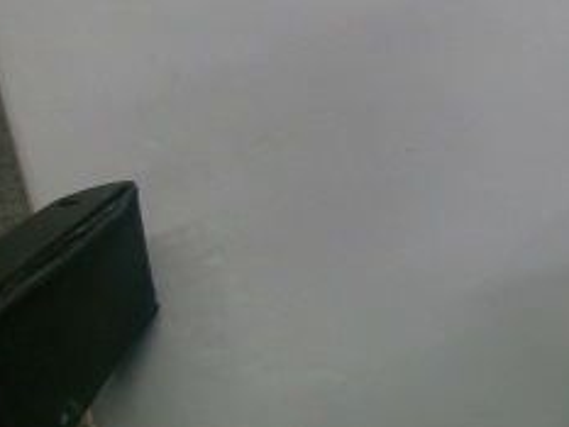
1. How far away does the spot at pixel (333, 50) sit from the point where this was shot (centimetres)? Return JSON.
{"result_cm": 12}
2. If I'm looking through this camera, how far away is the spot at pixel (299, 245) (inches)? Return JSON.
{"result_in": 4}
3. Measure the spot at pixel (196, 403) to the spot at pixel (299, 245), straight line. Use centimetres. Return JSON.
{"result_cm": 3}
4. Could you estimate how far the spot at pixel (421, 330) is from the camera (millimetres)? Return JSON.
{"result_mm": 97}
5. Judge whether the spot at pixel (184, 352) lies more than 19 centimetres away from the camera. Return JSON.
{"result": false}
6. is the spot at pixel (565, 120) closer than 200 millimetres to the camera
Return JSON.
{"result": true}
